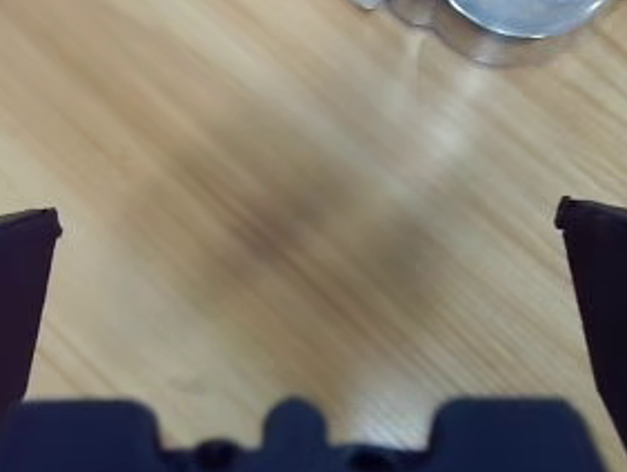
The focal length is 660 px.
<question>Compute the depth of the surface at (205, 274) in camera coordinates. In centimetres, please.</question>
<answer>The camera is 24.7 cm from the surface at (205, 274).</answer>
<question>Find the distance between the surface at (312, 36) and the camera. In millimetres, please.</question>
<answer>The camera is 262 mm from the surface at (312, 36).</answer>
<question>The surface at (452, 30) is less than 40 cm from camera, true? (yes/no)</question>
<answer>Yes</answer>
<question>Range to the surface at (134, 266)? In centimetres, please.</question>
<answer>It's roughly 24.8 cm from the lens.</answer>
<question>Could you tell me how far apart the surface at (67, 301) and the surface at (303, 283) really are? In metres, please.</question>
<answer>The distance is about 0.089 m.</answer>
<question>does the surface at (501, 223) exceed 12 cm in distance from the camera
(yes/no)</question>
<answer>Yes</answer>
